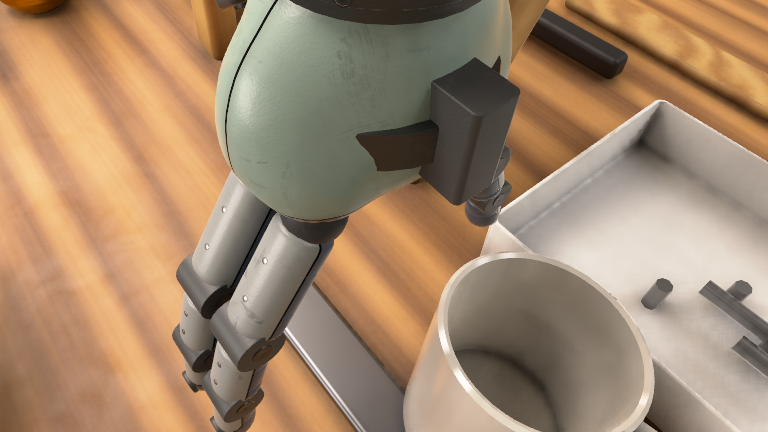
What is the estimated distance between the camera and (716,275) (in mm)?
341

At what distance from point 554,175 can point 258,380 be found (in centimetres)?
22.9

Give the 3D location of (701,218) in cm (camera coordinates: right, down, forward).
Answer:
(22.0, 0.2, 36.9)

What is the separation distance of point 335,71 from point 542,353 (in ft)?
0.72

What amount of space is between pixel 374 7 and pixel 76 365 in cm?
28.5

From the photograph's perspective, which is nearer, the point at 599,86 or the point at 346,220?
the point at 346,220

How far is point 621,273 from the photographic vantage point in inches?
13.35

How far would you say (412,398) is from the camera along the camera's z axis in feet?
0.81

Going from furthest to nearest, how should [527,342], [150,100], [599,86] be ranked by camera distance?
[599,86] > [150,100] > [527,342]

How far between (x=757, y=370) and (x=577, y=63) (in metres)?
0.29

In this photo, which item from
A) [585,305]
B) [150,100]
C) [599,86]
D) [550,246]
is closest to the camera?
[585,305]

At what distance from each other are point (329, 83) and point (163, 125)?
343 millimetres

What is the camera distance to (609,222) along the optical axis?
36.4 centimetres

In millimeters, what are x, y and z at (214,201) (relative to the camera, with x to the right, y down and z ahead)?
(-117, -10, 368)

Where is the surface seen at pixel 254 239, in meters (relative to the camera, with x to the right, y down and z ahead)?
(-0.040, 0.007, 0.164)

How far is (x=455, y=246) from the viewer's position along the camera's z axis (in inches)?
13.86

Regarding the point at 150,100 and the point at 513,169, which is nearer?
the point at 513,169

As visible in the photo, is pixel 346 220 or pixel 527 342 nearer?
pixel 346 220

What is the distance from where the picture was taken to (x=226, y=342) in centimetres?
16.3

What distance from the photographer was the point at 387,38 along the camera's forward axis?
0.11 metres

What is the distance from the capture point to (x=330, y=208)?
0.432 feet

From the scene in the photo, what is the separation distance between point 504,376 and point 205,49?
0.37 meters

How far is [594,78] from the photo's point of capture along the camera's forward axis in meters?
0.47
